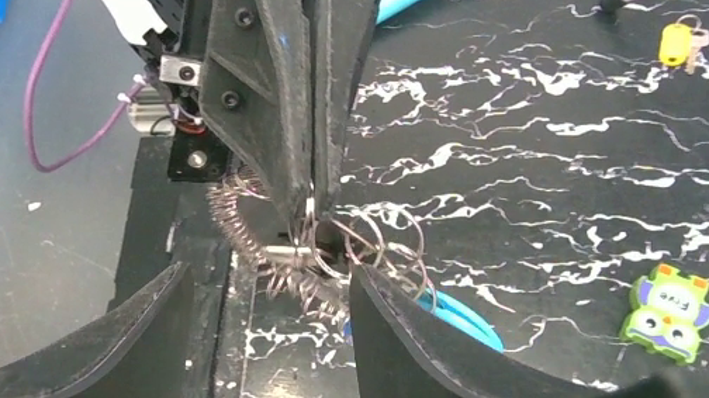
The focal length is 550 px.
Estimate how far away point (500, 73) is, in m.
0.565
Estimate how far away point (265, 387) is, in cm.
49.7
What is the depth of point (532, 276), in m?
0.482
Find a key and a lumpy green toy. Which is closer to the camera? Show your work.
Key: at (699, 37), depth ≈ 53.0 cm
Lumpy green toy: at (667, 318), depth ≈ 43.0 cm
Comparison: 43.0 < 53.0
Answer: lumpy green toy
